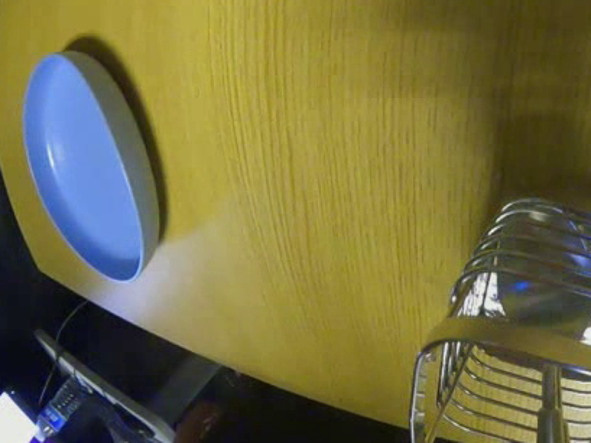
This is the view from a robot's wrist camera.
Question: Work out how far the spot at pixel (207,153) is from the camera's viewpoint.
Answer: 292 millimetres

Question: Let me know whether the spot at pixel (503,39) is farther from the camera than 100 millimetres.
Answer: yes

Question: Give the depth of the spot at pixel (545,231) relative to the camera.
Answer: 134 millimetres

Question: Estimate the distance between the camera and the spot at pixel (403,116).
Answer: 194 millimetres

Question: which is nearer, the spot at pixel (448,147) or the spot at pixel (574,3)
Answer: the spot at pixel (574,3)

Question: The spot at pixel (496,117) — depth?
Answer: 168 millimetres

